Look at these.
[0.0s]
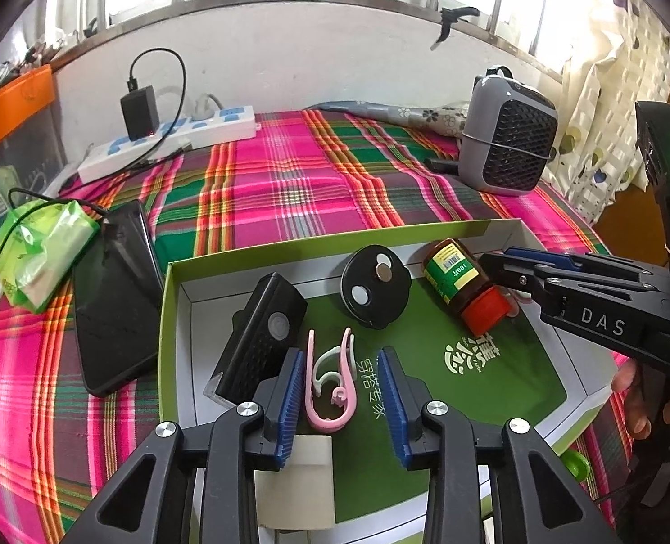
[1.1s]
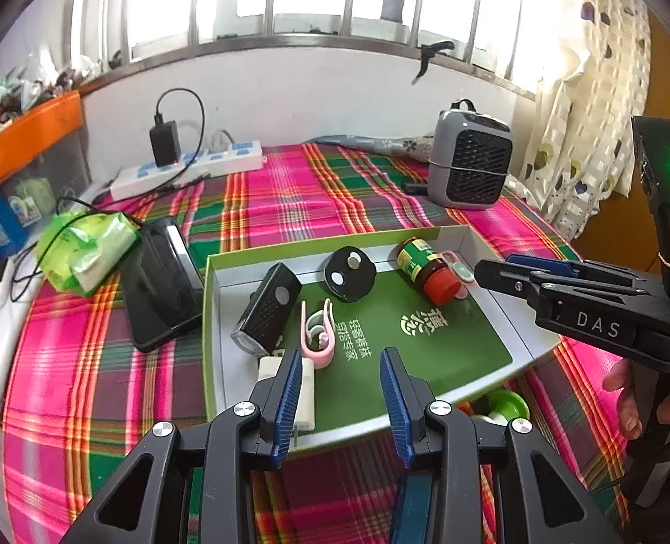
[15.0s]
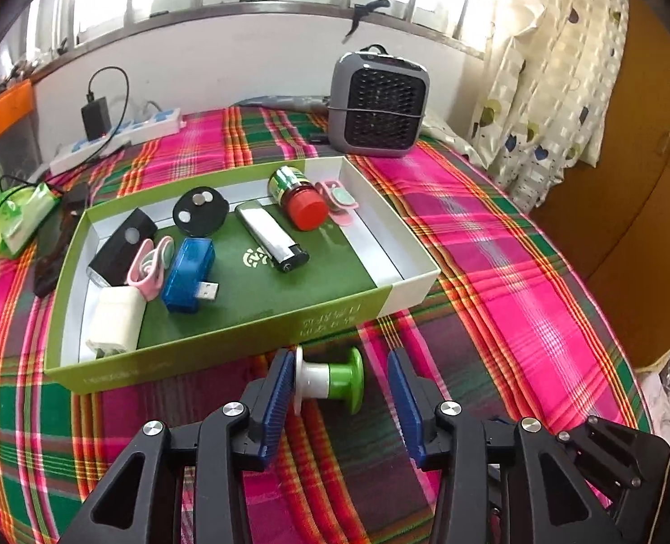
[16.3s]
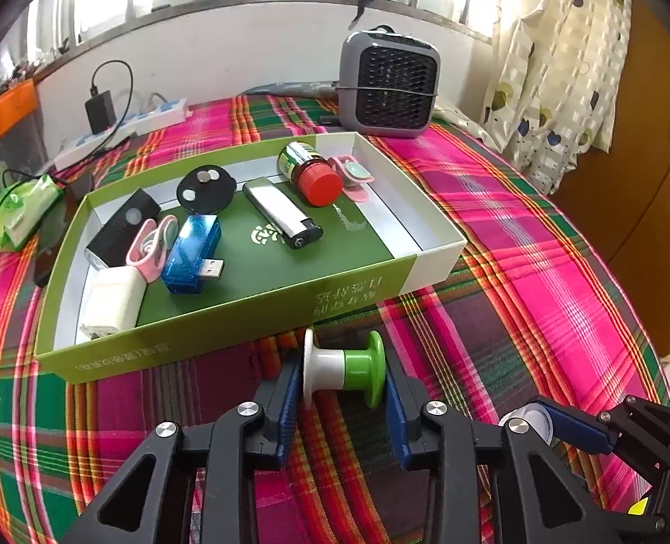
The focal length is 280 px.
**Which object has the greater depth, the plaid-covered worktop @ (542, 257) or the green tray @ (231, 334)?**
plaid-covered worktop

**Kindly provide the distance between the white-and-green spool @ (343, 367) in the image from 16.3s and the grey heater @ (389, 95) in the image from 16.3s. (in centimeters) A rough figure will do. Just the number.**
28

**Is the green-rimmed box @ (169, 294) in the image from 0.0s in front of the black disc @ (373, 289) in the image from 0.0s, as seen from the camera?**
Yep

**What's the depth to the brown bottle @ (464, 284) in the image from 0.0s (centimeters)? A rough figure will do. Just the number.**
15

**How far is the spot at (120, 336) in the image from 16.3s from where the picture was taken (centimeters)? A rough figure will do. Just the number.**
9

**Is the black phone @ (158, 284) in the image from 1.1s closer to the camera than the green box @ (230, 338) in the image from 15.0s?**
Nope

